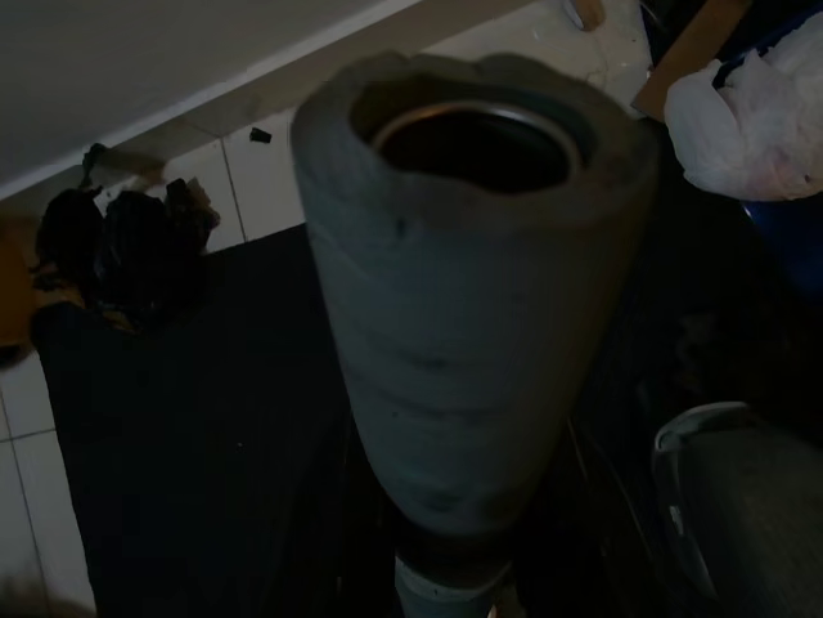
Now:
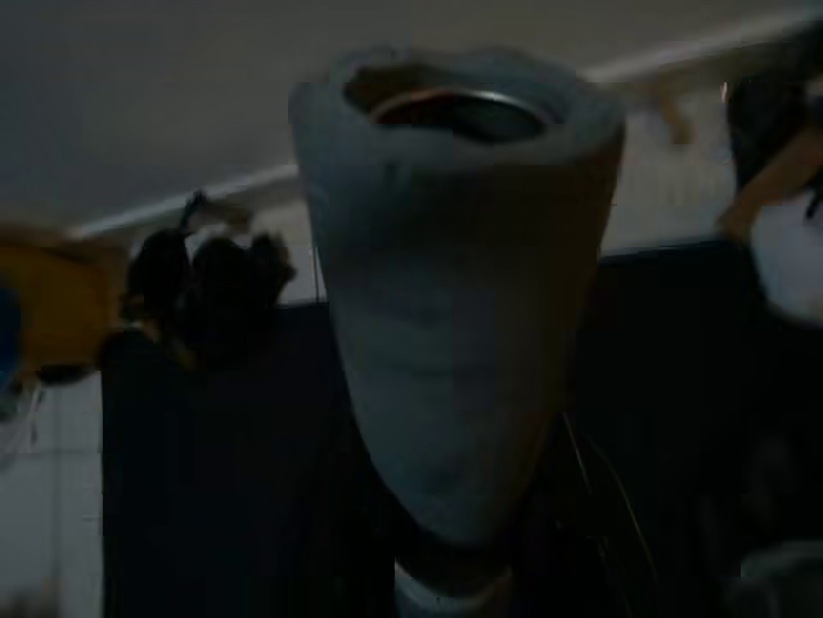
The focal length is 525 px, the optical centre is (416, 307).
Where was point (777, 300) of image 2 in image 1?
[693, 173]
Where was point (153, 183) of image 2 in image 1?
[40, 140]
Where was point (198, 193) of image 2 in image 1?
[95, 145]
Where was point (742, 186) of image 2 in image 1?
[655, 65]
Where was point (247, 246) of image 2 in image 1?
[162, 197]
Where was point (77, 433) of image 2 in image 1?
[27, 415]
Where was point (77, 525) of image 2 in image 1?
[47, 504]
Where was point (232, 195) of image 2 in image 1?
[132, 139]
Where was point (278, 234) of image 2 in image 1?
[194, 180]
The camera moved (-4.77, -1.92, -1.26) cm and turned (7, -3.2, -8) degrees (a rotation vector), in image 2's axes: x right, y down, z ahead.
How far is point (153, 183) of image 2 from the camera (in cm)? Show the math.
In image 1: (40, 140)
Lens distortion: small
Corrected for the turn = (40, 140) rotated by (-7, 3.2, 8) degrees = (115, 168)
Shift in x = 115 − 153 = -38 px
Pixels from centre = 115 − 416 = -301 px
Depth = (focal length × move right − pixels from centre × move ahead) / shift = (525 × (-4.77) − (-301) × (-1.26)) / (-38) = (-2504.25 − 379.26) / (-38) = -2883.51 / (-38) = 75.9 cm
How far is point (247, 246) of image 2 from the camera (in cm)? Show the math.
In image 1: (162, 197)
Lens distortion: small
Corrected for the turn = (162, 197) rotated by (-7, 3.2, 8) degrees = (215, 234)
Shift in x = 215 − 247 = -32 px
Pixels from centre = 215 − 416 = -201 px
Depth = (focal length × move right − pixels from centre × move ahead) / shift = (525 × (-4.77) − (-201) × (-1.26)) / (-32) = (-2504.25 − 253.26) / (-32) = -2757.51 / (-32) = 86.2 cm
